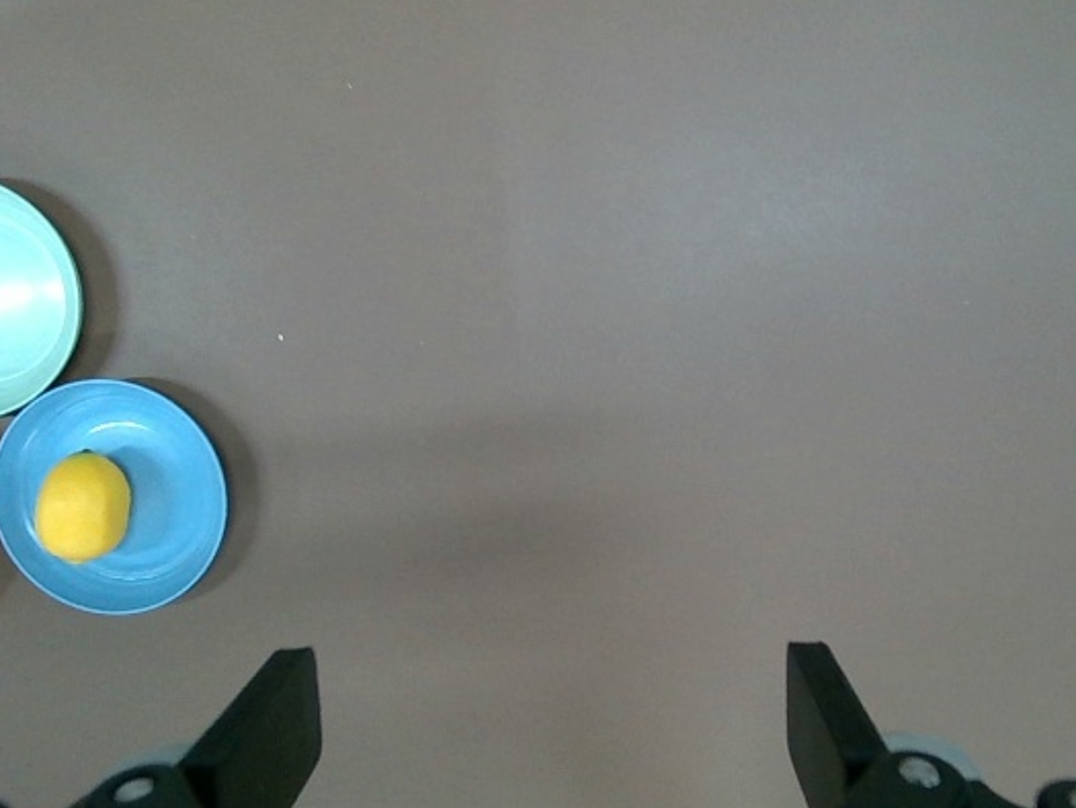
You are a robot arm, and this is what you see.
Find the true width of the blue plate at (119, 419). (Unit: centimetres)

19.8 cm

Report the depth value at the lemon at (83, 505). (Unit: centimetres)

61.0 cm

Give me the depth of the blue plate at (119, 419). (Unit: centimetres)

65.4 cm

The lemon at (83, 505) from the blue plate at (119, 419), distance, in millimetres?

78 mm

